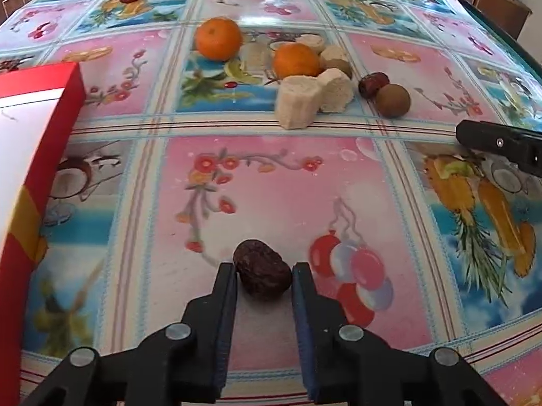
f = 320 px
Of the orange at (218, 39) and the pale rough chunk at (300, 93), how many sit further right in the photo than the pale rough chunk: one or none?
none
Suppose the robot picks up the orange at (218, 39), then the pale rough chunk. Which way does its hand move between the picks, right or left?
right
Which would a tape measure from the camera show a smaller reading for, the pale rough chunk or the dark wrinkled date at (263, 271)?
the dark wrinkled date
